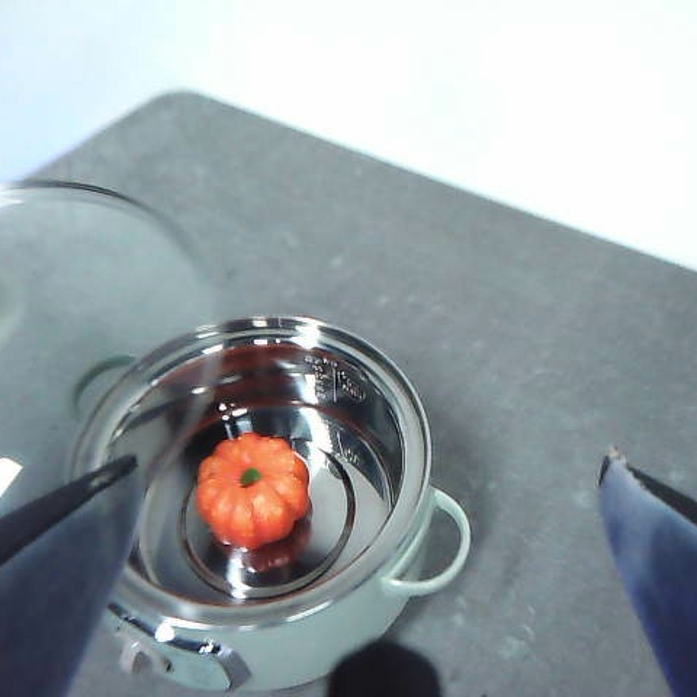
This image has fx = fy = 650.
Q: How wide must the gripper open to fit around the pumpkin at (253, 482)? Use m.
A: 0.075 m
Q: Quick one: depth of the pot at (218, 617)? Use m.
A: 0.367 m
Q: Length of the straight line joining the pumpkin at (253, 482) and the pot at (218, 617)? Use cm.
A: 9.7 cm
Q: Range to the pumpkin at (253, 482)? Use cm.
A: 44.4 cm
